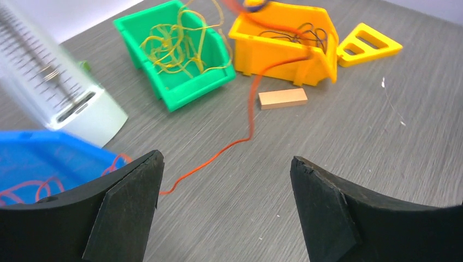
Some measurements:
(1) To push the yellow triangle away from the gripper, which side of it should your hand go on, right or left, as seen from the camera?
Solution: left
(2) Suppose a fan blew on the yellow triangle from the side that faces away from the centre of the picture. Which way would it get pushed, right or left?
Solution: left
